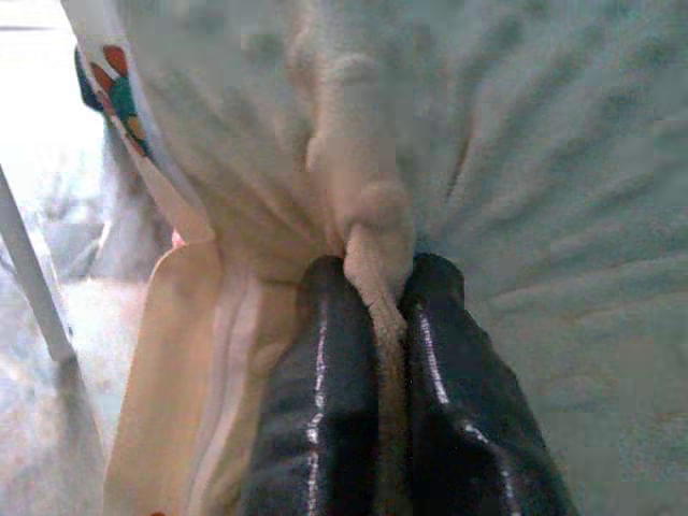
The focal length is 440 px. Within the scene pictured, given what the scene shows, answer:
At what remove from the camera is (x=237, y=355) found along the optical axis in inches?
3.92

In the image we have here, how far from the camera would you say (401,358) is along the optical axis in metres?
0.069

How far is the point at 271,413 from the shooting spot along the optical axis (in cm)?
6.0

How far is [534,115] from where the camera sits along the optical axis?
9.9cm

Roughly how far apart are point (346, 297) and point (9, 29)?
1.186m

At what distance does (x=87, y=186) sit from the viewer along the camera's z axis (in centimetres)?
69.3

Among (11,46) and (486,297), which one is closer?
(486,297)

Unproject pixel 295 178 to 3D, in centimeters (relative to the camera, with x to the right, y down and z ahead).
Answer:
(-1.1, -1.7, 9.3)

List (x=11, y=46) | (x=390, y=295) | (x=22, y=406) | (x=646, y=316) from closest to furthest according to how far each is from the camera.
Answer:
(x=390, y=295)
(x=646, y=316)
(x=22, y=406)
(x=11, y=46)

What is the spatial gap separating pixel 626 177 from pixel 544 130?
0.022 metres

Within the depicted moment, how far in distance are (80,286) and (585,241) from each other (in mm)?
652

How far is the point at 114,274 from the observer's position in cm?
60.3

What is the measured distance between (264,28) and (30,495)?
1.861ft

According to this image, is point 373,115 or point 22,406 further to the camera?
point 22,406

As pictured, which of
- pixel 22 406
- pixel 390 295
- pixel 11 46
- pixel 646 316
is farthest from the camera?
pixel 11 46

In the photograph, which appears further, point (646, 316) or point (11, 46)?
point (11, 46)

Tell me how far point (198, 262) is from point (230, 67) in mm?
49

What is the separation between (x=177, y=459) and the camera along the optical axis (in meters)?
0.104

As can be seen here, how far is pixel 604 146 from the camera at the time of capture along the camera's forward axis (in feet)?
0.329

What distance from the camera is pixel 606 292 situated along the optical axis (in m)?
0.098

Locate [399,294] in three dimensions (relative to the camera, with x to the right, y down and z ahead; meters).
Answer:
(0.009, 0.006, 0.077)

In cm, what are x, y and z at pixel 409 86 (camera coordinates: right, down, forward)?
(1.3, -3.7, 9.1)
